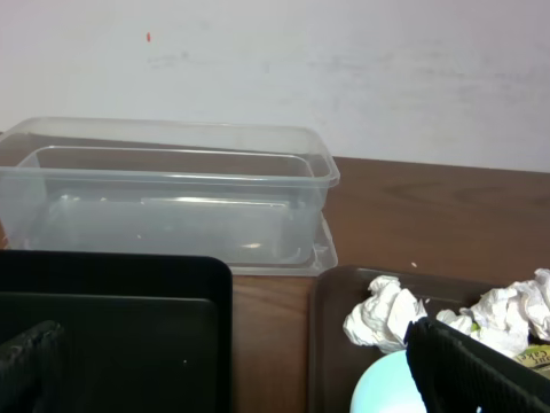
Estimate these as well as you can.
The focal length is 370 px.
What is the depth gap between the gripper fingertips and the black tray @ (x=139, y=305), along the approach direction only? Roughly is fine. 18 cm
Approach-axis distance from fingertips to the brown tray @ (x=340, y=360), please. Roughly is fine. 13 cm
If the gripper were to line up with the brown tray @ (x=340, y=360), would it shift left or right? right
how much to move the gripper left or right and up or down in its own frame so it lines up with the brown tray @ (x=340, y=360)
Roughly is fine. right: 8 cm, then down: 15 cm
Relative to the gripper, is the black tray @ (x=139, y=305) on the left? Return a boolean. true
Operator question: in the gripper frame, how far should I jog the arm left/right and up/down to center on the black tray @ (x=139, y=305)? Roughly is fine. left: 8 cm, then down: 14 cm
